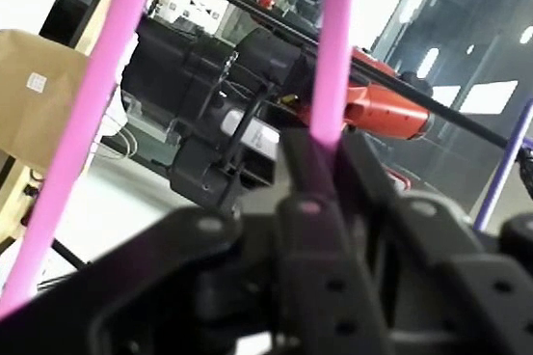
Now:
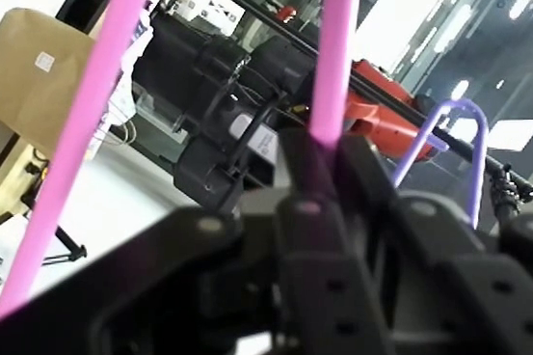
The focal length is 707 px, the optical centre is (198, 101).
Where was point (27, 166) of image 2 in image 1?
[25, 188]
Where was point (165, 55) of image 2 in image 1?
[151, 59]
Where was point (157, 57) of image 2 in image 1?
[143, 62]
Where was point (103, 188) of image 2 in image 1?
[101, 200]
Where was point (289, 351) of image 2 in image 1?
on the gripper
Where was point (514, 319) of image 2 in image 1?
on the gripper
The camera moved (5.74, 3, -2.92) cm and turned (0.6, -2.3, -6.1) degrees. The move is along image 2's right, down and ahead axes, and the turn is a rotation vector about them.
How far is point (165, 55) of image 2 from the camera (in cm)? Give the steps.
Match in image 1: (151, 59)
Lens distortion: small
Without the rotation = (151, 59) rotated by (-0.6, 2.3, 6.1) degrees = (184, 63)
Disparity in x = 184 - 165 = 19 px
Pixels from centre = 184 - 198 = -14 px
Depth = (focal length · move right - pixels from centre · move ahead) / disparity = (707 · 5.74 - (-14) · (-2.92)) / 19 = (4058.18 - 40.88) / 19 = 4017.3 / 19 = 211.4 cm
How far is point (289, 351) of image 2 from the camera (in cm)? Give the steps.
Match in image 1: it moves with the camera, so can't triangulate
Depth by eye ≈ 8.9 cm
